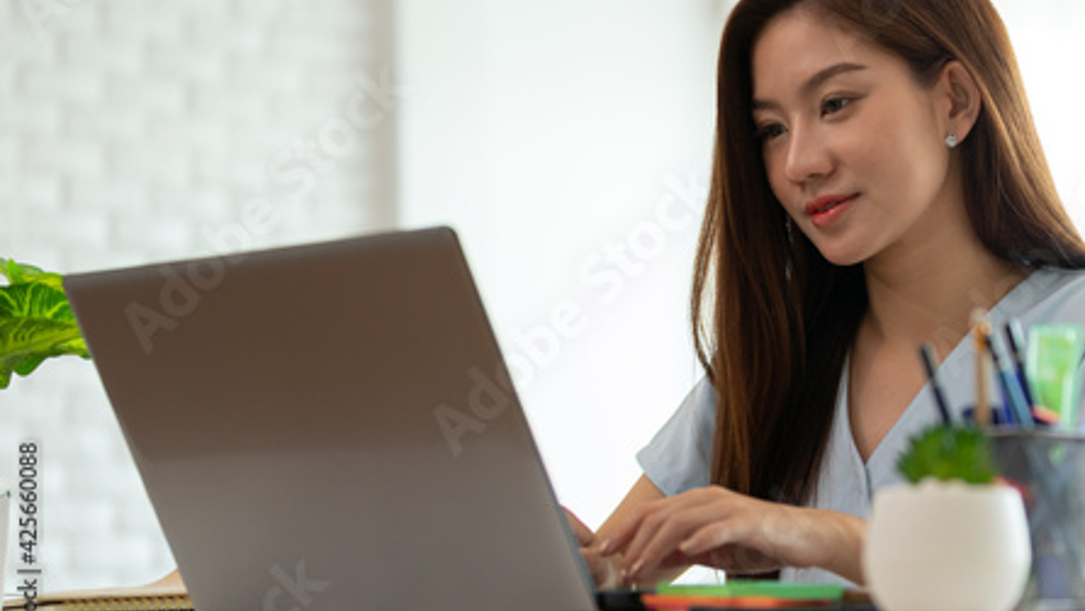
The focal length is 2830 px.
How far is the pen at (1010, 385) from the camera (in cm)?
153.1
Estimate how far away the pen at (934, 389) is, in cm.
149.0
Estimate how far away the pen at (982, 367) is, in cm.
144.7
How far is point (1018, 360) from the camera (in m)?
1.549
